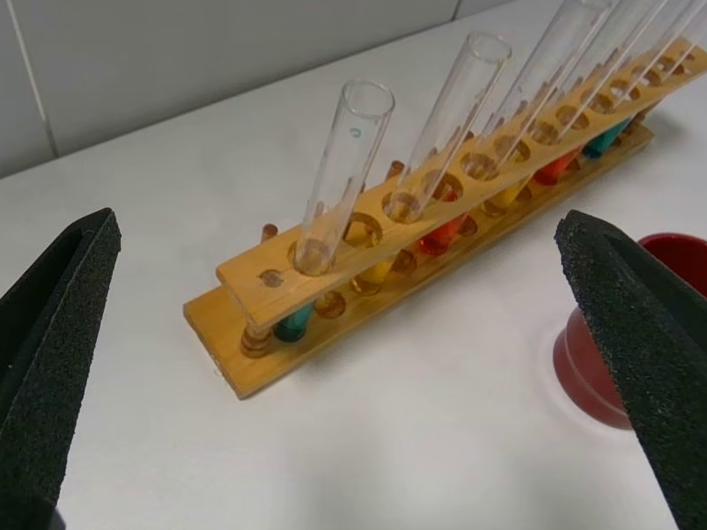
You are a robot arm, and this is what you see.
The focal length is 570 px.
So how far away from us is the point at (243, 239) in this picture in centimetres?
37.4 centimetres
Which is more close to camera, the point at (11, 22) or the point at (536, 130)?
the point at (11, 22)
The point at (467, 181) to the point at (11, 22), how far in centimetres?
27.4 centimetres
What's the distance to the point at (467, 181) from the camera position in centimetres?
31.7 centimetres
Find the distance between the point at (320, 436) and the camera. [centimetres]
31.0 centimetres
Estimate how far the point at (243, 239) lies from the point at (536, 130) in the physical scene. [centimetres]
19.8 centimetres
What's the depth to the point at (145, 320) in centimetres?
32.6 centimetres
